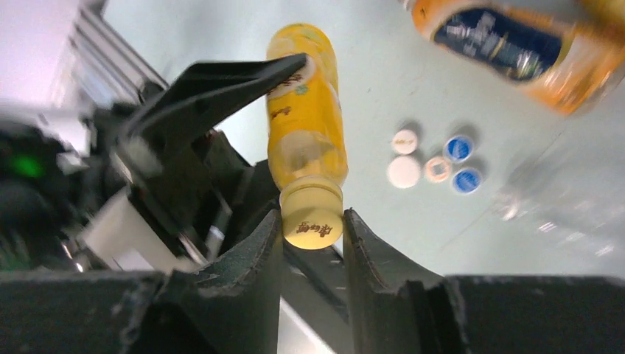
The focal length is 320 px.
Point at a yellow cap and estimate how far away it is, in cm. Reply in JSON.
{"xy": [311, 197], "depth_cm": 13.9}
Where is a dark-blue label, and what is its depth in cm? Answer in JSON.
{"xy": [480, 33], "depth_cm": 29.0}
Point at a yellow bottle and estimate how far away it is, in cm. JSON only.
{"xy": [306, 154], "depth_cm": 16.5}
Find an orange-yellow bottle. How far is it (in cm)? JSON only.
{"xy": [559, 58], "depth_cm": 27.0}
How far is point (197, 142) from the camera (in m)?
0.22
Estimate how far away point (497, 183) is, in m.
0.35
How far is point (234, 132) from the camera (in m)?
0.48
